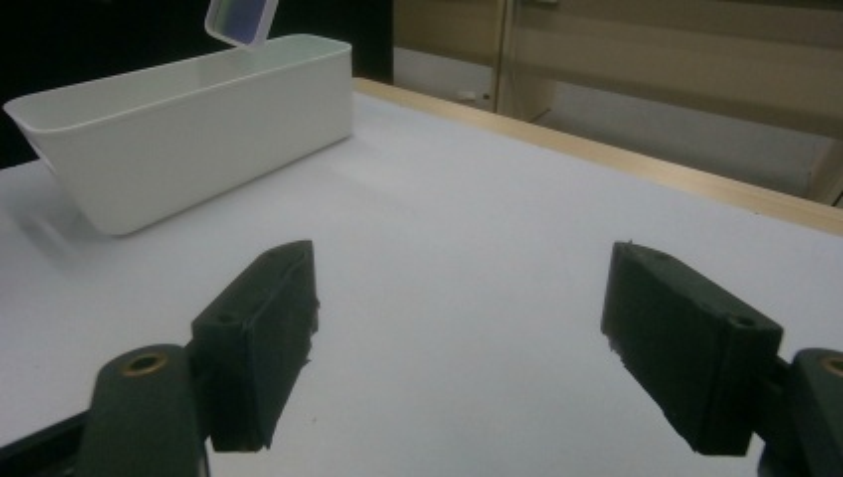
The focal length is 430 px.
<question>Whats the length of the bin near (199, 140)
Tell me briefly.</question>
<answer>Along its longest axis, the bin near (199, 140) measures 25.2cm.</answer>
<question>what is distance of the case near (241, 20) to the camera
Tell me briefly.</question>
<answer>The case near (241, 20) lies at roughly 37.7cm from the camera.</answer>
